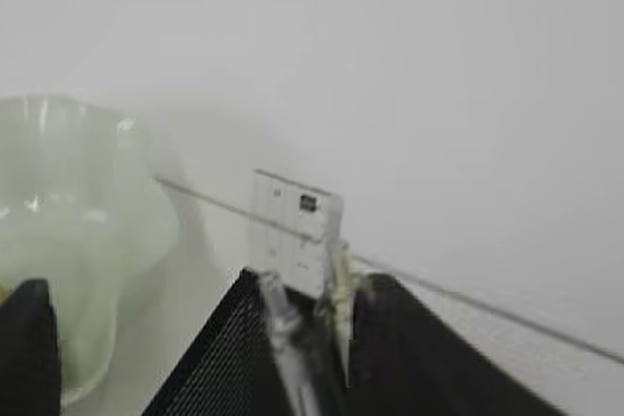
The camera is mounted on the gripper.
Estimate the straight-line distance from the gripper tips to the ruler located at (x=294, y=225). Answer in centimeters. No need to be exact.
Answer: About 9 cm from the ruler located at (x=294, y=225).
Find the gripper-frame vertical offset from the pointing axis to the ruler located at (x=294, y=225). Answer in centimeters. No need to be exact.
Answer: Move 4 cm down.
